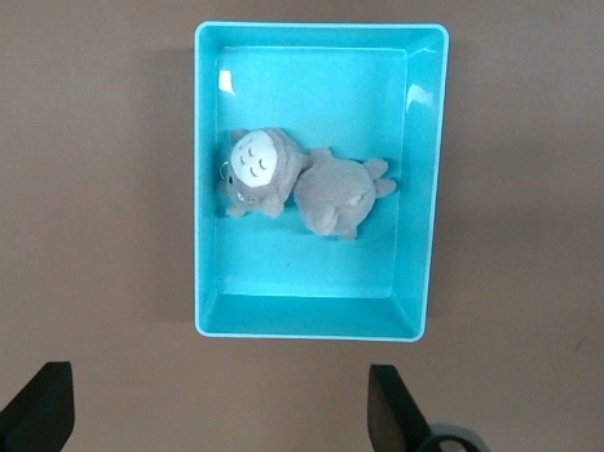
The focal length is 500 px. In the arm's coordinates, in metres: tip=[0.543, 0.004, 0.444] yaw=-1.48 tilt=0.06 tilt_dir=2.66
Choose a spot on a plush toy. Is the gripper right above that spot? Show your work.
Plush toy: pixel (335, 193)
Where the gripper would land: (254, 212)
Offset right in the picture ≈ 0.086 m
Offset up in the picture ≈ 0.021 m
Picture right, in the arm's axes = (cos(yaw), sin(yaw)) = (cos(-1.48), sin(-1.48)) = (0.091, -0.996)
Picture up, in the arm's axes = (-sin(yaw), cos(yaw)) = (0.996, 0.091)
Move = offset right × picture right + offset up × picture up = 0.086 × (0.091, -0.996) + 0.021 × (0.996, 0.091) = (0.029, -0.084) m
New position = tip + move = (0.543, 0.004) + (0.029, -0.084) = (0.572, -0.080) m
Distance to move = √(0.029² + (-0.084)²) = 0.089 m
Lined up (within 0.02 m)? 0.089 ≥ 0.02, so no
